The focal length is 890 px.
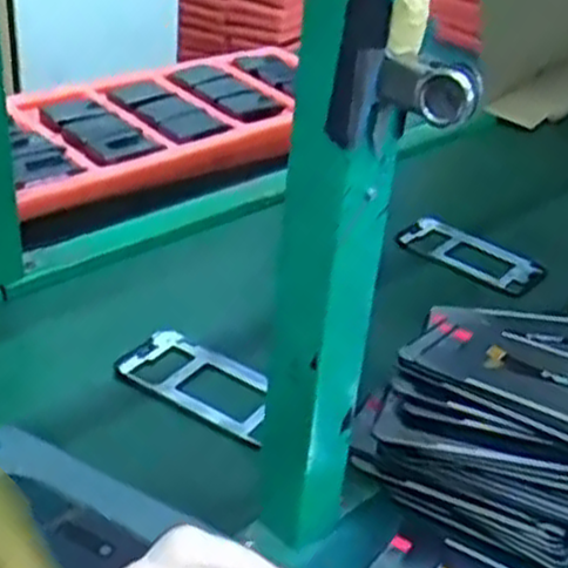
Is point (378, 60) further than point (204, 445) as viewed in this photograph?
No

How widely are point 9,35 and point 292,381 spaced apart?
1758mm

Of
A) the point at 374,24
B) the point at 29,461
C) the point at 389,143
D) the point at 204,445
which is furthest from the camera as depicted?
the point at 204,445

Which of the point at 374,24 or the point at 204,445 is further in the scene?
the point at 204,445

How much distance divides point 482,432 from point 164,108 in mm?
636

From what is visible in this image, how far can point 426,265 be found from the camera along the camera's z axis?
38.29 inches

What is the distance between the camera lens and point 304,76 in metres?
0.439

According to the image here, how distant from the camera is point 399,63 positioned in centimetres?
40.3

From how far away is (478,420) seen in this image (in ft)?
1.907

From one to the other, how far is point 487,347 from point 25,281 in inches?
17.81

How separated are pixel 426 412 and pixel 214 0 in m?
2.260

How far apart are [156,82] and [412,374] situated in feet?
2.125

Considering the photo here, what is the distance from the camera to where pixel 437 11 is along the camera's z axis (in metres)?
1.633

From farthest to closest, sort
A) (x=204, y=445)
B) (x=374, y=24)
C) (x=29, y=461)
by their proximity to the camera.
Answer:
(x=204, y=445), (x=374, y=24), (x=29, y=461)

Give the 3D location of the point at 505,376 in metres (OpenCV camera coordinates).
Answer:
(0.149, 0.062, 0.592)

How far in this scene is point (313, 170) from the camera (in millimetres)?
456

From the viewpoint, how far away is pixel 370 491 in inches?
24.92

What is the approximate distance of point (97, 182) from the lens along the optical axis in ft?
2.966

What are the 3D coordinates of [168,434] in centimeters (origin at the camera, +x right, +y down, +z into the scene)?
(-9.4, 12.3, 72.2)

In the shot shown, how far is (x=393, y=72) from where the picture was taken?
1.336 ft

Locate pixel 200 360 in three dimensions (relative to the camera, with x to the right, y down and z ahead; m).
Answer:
(-0.073, 0.067, 0.777)

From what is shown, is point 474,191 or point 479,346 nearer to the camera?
point 479,346

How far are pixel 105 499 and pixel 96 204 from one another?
0.735m
